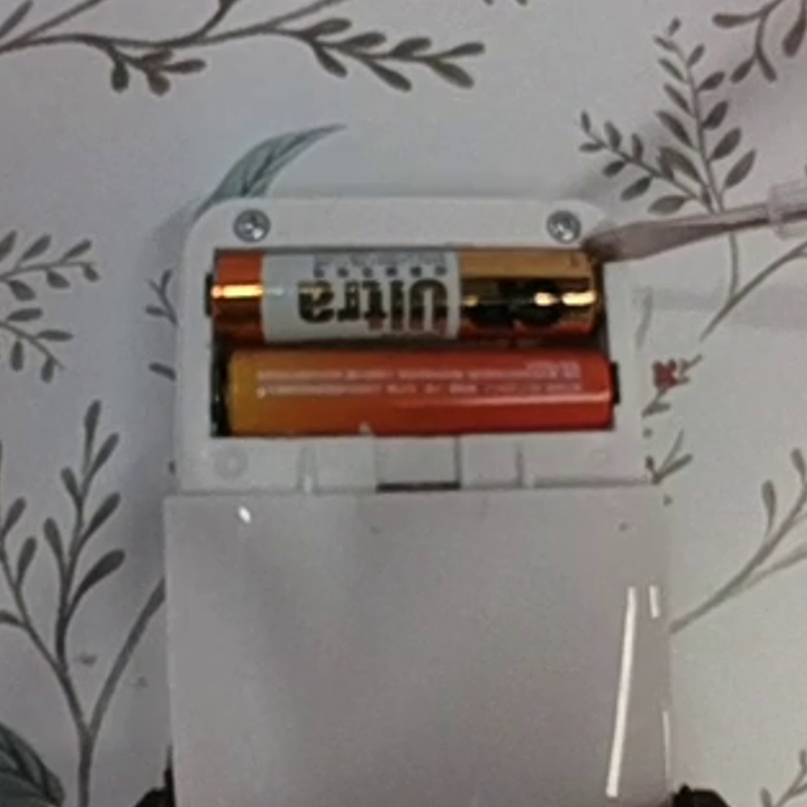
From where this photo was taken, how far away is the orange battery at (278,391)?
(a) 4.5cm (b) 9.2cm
b
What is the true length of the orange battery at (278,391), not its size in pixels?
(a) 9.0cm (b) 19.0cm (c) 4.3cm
c
